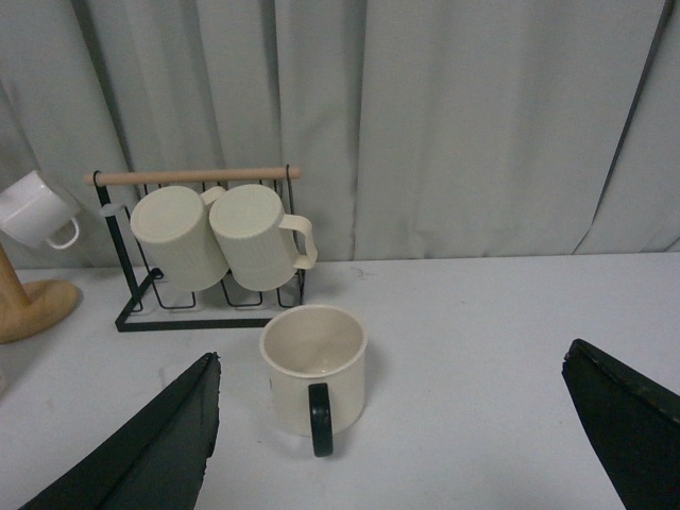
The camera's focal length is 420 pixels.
Operator: Could you estimate how far the spot at pixel (124, 310) is from the camera?
Robot: 52.4cm.
Operator: Tell me the distance from the camera to the spot at pixel (607, 425).
Robot: 8.2cm.
Operator: From the camera, how far is the spot at pixel (538, 121)?
Robot: 51.2cm.
Operator: Checking: how far is the spot at pixel (72, 219) from the spot at pixel (341, 401)?
Robot: 41.4cm.
Operator: In terms of depth, which comes first from the camera: the spot at pixel (14, 387) or the spot at pixel (72, 219)?
Robot: The spot at pixel (14, 387).
Operator: Could you check if the spot at pixel (341, 401) is closer to the camera than 28cm?
Robot: No.
